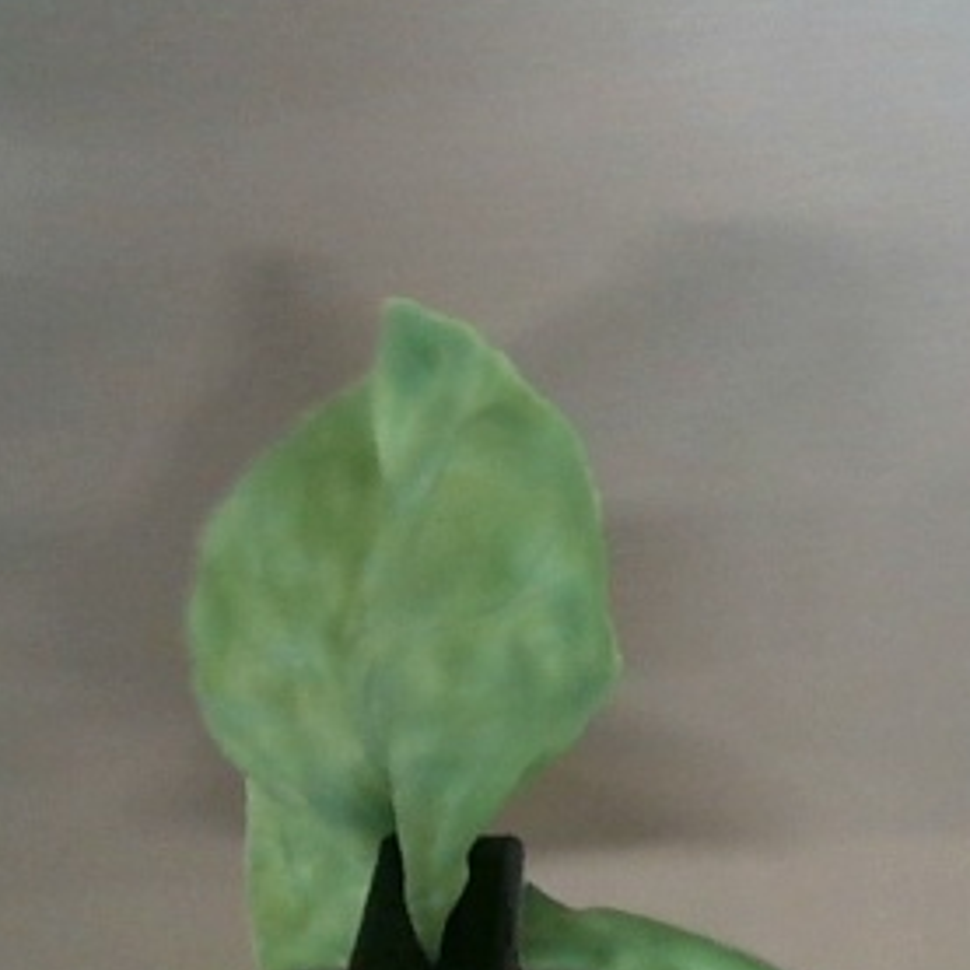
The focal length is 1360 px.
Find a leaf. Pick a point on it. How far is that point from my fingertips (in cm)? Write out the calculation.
Where the fingertips would meet: at (451, 901), depth ≈ 16.4 cm
Leaf: at (404, 646), depth ≈ 14.8 cm
Ahead = object depth - fingertip depth = 14.8 - 16.4 = -1.6 cm
Right of the fingertips ≈ -0.4 cm
Down from the fingertips ≈ -3.4 cm
Total distance = √(ahead² + right² + down²) = √((-1.6)² + (-0.4)² + (-3.4)²) = 3.8 cm
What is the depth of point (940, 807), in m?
0.23
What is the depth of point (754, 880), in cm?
23.9
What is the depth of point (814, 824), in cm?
23.5
